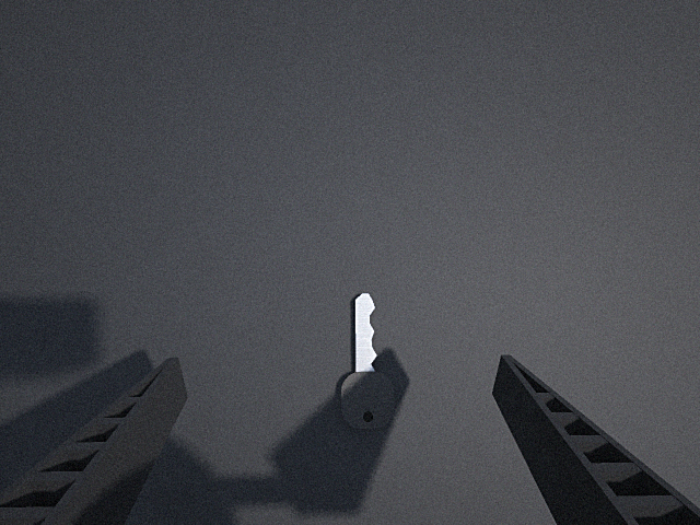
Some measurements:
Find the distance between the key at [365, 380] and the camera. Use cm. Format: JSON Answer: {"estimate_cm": 13.6}
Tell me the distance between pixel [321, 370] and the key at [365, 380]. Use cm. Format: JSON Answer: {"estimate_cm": 1.9}
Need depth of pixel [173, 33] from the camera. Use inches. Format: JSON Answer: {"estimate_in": 7.1}
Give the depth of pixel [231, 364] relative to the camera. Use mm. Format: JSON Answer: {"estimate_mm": 140}
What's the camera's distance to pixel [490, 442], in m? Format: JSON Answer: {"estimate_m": 0.135}
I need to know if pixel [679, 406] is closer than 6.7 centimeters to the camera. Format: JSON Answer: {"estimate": false}
